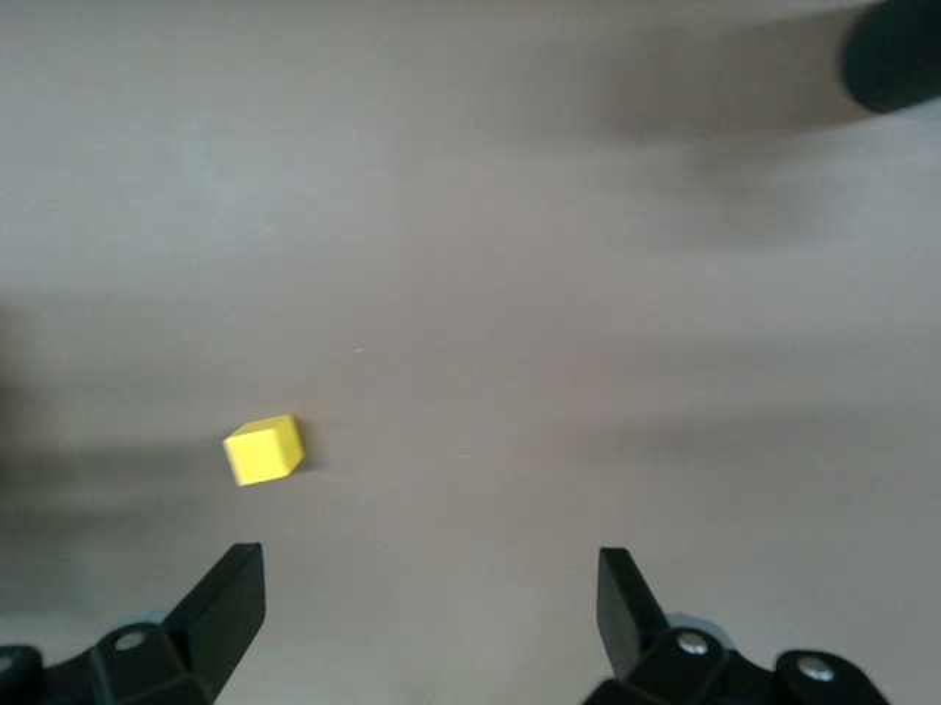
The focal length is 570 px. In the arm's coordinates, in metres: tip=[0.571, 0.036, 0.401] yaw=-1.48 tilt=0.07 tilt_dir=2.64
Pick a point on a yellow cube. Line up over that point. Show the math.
Yellow cube: at (266, 448)
Spot straight below the gripper: (474, 345)
Offset right in the image ~ -0.195 m
Offset up in the image ~ -0.088 m
Image right, in the arm's axes = (cos(yaw), sin(yaw)) = (cos(-1.48), sin(-1.48)) = (0.091, -0.996)
Image up, in the arm's axes = (-sin(yaw), cos(yaw)) = (0.996, 0.091)
Move = offset right * image right + offset up * image up = -0.195 * (0.091, -0.996) + (-0.088) * (0.996, 0.091) = (-0.105, 0.186) m
New position = tip + move = (0.571, 0.036) + (-0.105, 0.186) = (0.466, 0.222) m
Length of the move = sqrt((-0.105)**2 + 0.186**2) = 0.214 m
Already lined up (within 0.02 m)? 0.214 >= 0.02, so no
